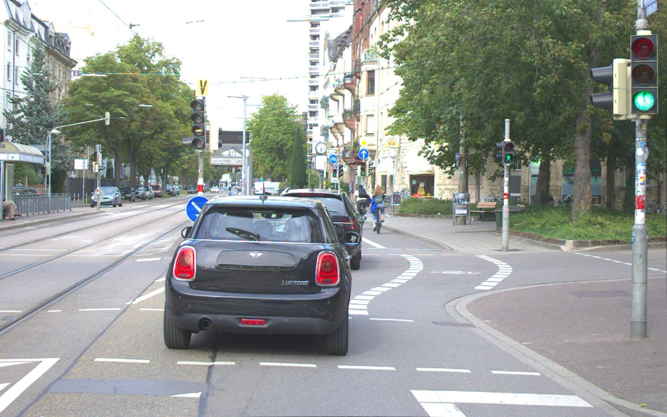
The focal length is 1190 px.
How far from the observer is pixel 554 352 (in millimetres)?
11914

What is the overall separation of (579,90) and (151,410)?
89.9 feet

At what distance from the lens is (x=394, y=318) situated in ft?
47.7

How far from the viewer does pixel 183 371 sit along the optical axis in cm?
974

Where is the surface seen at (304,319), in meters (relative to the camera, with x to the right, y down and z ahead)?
(-0.23, 0.98, 10.17)

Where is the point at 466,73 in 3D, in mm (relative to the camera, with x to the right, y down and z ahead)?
(3857, -3733, 34116)

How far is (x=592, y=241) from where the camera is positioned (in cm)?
3003

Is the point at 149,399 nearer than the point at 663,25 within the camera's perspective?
Yes

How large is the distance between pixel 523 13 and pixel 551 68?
276cm

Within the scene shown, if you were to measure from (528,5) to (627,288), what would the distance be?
13.6m

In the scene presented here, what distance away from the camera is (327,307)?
10139mm

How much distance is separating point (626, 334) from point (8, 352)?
6582 mm

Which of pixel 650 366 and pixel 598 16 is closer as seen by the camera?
pixel 650 366

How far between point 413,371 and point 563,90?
79.3ft

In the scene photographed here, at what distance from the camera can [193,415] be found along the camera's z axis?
8.03 m

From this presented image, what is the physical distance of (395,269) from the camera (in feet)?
72.0

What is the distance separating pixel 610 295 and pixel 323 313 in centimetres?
891

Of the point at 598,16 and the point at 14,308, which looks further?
the point at 598,16

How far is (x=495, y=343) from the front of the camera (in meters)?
12.6

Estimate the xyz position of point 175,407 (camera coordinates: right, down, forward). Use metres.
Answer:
(-1.07, 1.39, 8.21)

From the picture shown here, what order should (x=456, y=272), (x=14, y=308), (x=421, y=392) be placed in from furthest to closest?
(x=456, y=272) → (x=14, y=308) → (x=421, y=392)

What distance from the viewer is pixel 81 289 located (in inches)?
680

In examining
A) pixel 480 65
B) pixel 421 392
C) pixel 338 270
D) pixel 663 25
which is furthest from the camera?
pixel 480 65
